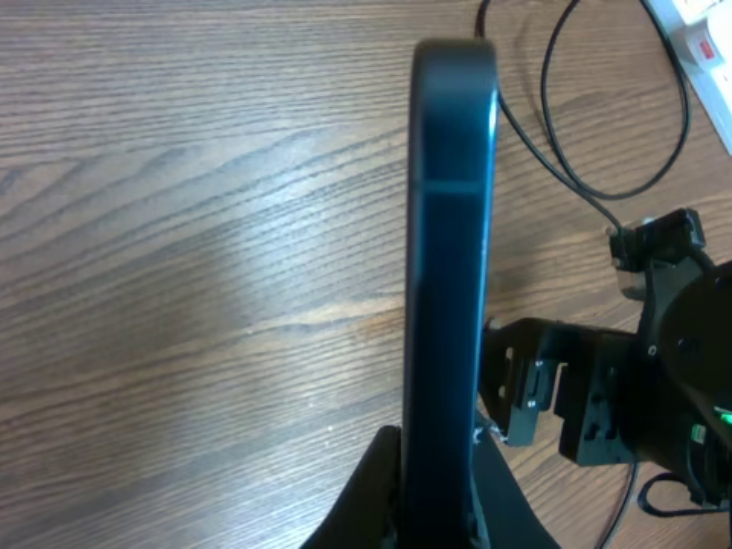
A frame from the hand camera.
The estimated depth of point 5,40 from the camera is 29.2 centimetres.
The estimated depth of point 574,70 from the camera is 42.1 centimetres.
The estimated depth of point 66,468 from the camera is 30.1 centimetres.
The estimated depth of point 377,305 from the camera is 36.2 centimetres.
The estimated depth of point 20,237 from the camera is 29.4 centimetres.
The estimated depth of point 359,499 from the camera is 6.5 centimetres.
